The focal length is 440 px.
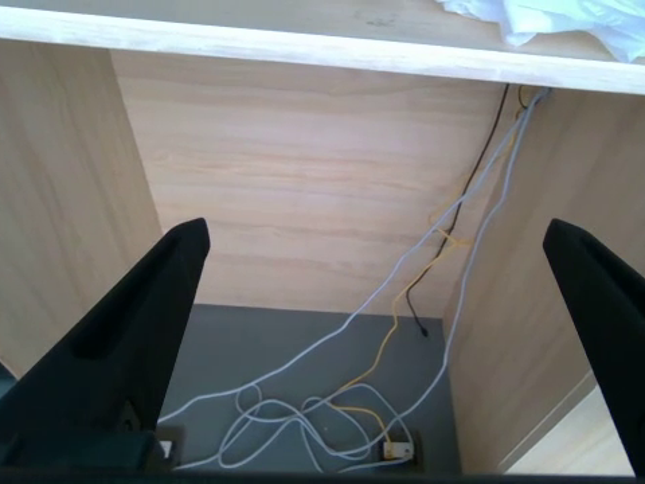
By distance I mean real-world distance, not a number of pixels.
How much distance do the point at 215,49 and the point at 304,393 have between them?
43.19 inches

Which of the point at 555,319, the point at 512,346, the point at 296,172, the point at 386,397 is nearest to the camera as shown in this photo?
the point at 555,319

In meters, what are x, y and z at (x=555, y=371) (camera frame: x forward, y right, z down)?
(0.701, 0.379, 0.211)

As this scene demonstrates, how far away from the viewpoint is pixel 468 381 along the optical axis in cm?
109.2

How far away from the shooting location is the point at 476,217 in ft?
3.422

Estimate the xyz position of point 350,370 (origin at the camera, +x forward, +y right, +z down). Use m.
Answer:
(1.243, 0.080, 0.360)

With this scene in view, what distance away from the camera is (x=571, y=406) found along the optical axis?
0.646 metres

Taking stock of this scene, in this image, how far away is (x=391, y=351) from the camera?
1279mm

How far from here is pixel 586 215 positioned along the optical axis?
64.9 centimetres

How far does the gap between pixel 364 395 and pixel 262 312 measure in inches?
15.58

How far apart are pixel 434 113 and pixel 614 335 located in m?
0.829

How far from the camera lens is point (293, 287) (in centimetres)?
130.2

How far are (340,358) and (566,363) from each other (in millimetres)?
694

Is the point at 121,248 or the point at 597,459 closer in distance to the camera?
the point at 597,459

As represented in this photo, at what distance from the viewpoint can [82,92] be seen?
0.781 meters

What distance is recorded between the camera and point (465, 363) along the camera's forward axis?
3.646ft

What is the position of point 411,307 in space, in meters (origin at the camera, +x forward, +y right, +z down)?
(1.313, 0.268, 0.195)

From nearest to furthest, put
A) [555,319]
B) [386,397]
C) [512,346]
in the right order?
[555,319]
[512,346]
[386,397]

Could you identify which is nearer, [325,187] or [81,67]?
[81,67]

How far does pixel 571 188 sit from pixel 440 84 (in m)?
0.321

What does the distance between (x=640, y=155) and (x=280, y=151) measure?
0.662 metres

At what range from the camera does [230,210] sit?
1.108 m

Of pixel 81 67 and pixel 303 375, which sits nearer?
pixel 81 67
